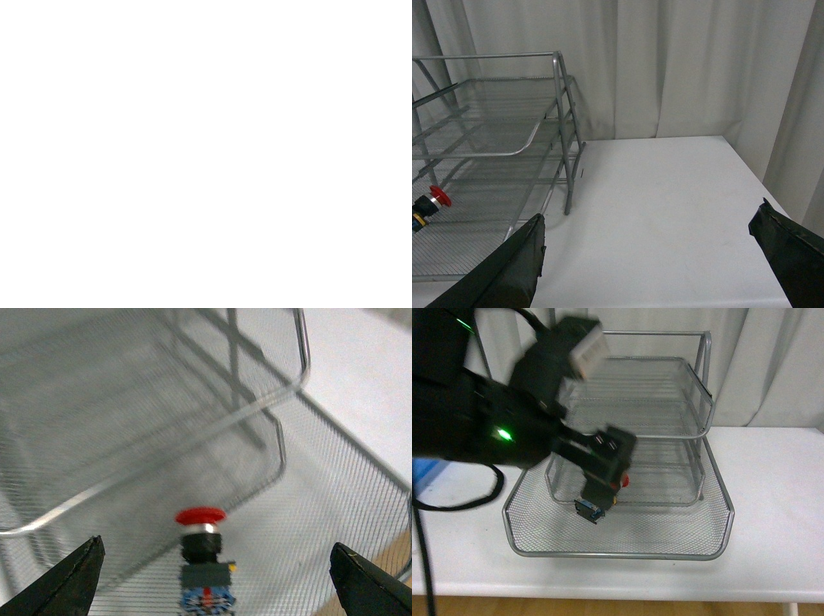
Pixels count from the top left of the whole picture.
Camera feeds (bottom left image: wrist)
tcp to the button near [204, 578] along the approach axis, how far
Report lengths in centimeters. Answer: About 4.4 cm, forward only.
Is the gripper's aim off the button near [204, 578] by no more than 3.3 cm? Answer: no
